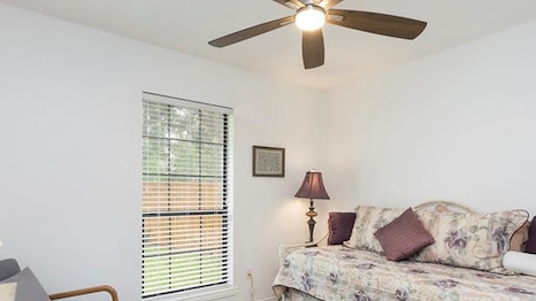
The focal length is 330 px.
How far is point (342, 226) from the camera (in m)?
3.520
